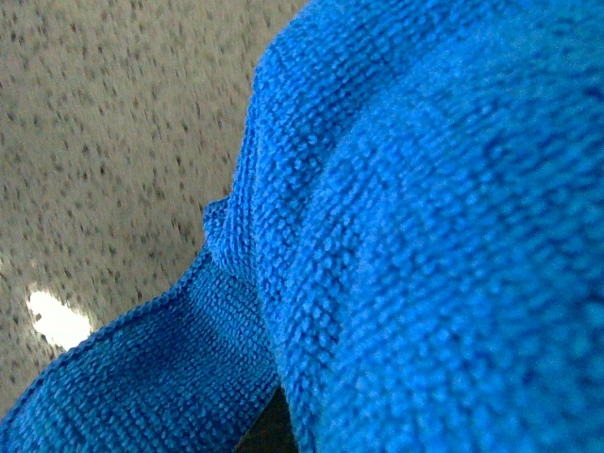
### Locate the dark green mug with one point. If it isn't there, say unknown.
unknown

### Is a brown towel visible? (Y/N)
N

